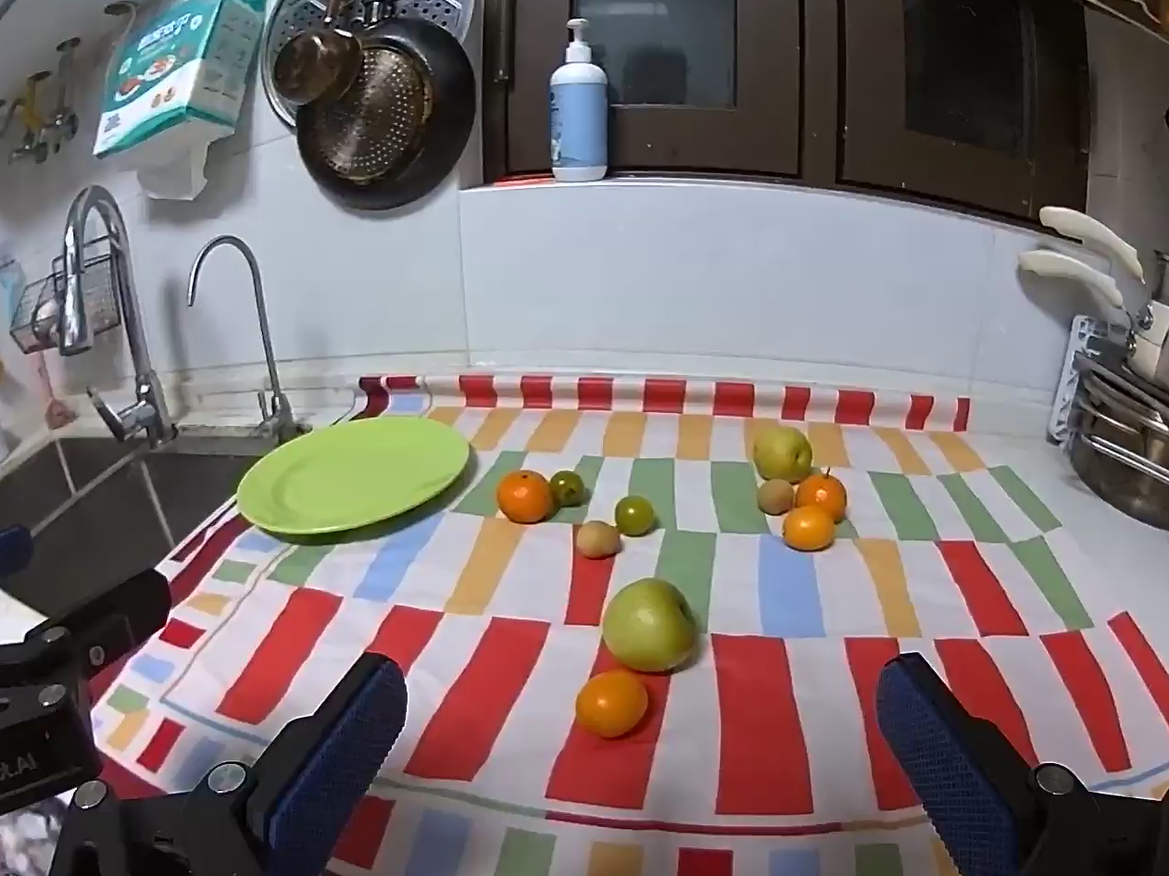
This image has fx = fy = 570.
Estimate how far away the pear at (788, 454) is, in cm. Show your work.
Real size ≈ 5.1 cm
Edges: (752, 454), (812, 454)
Apparent size = 812 - 752 = 60 px
Distance = focal length * real size / apparent size = 570 * 5.1 / 60 = 48.5 cm
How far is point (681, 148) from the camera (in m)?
0.561
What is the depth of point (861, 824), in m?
0.208
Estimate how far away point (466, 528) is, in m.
0.417
